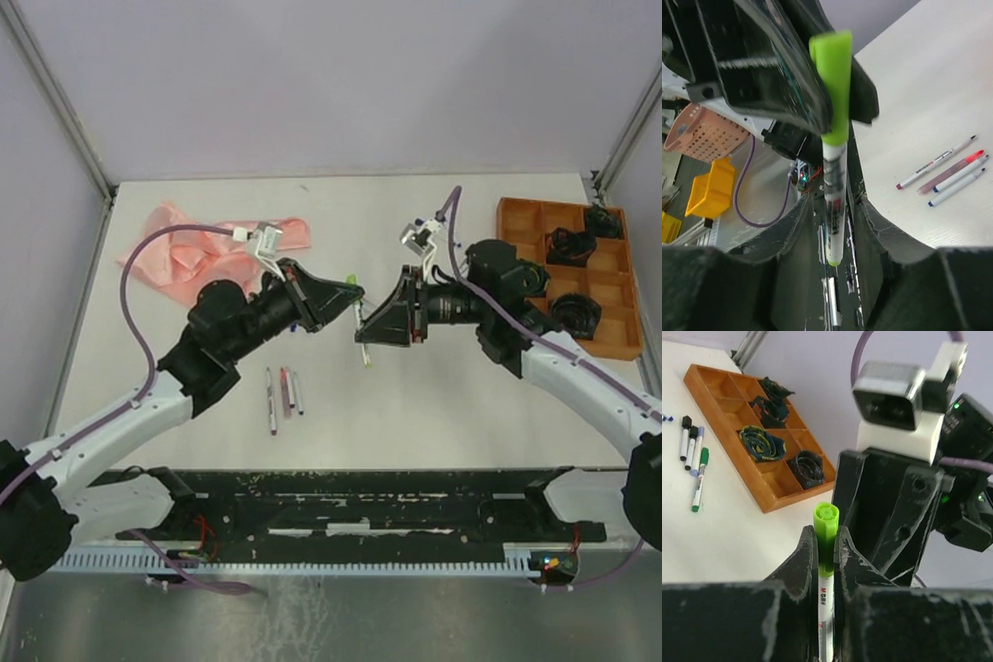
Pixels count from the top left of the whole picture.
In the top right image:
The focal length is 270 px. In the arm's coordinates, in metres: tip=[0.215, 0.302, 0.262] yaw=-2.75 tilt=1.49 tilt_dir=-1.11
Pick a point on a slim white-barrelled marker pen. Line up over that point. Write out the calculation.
Slim white-barrelled marker pen: pixel (834, 176)
Spot straight below the gripper: (971, 271)
Error right in the image ≈ 0.024 m (as if seen from straight overhead; perspective puts the point's pixel left of the landing spot)
Error up in the image ≈ -0.009 m (as if seen from straight overhead; perspective puts the point's pixel above the landing spot)
Image right, in the arm's axes = (cos(yaw), sin(yaw)) = (cos(-2.75), sin(-2.75)) = (-0.924, -0.382)
Image up, in the arm's axes = (-sin(yaw), cos(yaw)) = (0.382, -0.924)
Move = error right × image right + error up × image up = 0.024 × (-0.924, -0.382) + (-0.009) × (0.382, -0.924) = (-0.026, -0.001) m
Target = tip + move = (0.215, 0.302) + (-0.026, -0.001) = (0.189, 0.301) m
Distance to move = √((-0.026)² + (-0.001)²) = 0.026 m
Lined up to begin with (within 0.02 m)? 0.026 ≥ 0.02, so no
